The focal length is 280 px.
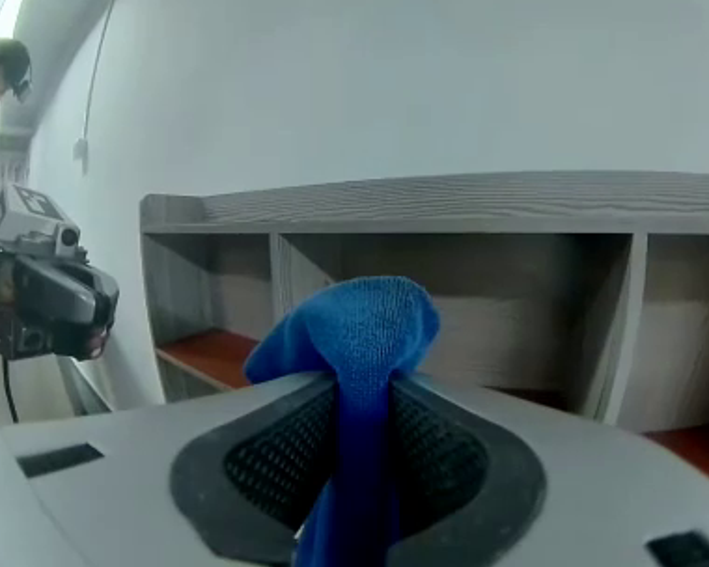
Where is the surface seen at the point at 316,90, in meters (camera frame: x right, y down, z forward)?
(-0.064, -0.298, 0.375)

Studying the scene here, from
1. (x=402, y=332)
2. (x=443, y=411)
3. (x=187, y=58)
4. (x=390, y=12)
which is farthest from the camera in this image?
(x=187, y=58)

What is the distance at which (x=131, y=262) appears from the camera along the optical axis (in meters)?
0.754

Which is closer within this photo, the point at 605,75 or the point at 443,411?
the point at 443,411

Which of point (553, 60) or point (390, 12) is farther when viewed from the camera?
point (390, 12)

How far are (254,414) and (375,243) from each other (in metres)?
0.318

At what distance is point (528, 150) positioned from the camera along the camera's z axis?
27.1 centimetres

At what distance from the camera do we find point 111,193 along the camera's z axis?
781mm

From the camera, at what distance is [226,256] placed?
51.1 centimetres

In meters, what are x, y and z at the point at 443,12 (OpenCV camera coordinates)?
(0.118, -0.366, 0.266)

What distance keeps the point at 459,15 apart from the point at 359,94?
0.595ft

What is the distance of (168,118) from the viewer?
56.2 centimetres

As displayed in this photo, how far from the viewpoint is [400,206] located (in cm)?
33.2

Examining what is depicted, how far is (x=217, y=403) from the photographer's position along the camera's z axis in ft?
0.261

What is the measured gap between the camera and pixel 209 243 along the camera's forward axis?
52.8 cm

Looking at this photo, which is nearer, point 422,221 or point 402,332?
point 402,332

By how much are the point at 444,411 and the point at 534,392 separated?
31.5cm

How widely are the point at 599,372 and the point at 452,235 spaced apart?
0.707ft

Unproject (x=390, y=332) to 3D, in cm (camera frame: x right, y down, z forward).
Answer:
(1.5, 2.1, 11.9)

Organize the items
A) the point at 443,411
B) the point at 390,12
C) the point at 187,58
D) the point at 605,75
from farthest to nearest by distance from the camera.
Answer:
the point at 187,58 → the point at 390,12 → the point at 605,75 → the point at 443,411

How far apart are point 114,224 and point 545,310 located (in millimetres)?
1173

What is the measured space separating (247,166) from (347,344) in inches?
18.10

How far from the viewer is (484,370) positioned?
34.2cm
